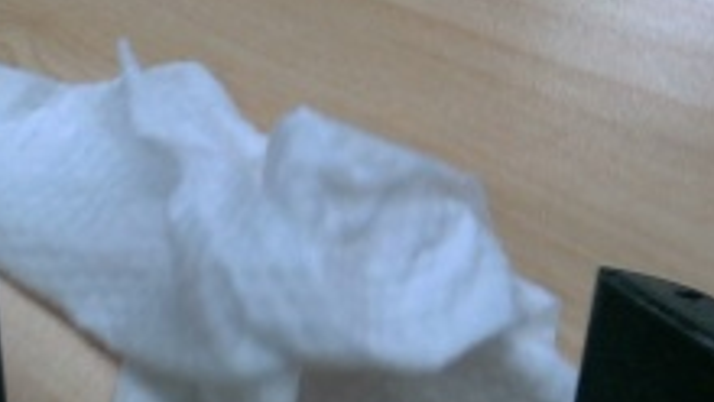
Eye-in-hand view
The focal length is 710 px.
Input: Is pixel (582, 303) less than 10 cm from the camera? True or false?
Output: False
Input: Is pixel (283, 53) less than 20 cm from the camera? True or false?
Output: True
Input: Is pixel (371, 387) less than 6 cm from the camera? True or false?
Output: False
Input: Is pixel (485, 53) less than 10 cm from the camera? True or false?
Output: False
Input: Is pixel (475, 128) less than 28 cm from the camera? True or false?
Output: True
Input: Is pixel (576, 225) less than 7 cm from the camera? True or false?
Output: False
